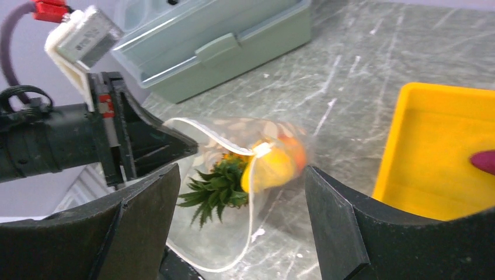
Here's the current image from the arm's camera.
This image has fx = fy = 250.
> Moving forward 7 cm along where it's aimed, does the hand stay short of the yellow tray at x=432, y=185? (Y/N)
Y
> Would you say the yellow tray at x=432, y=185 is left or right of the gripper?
right
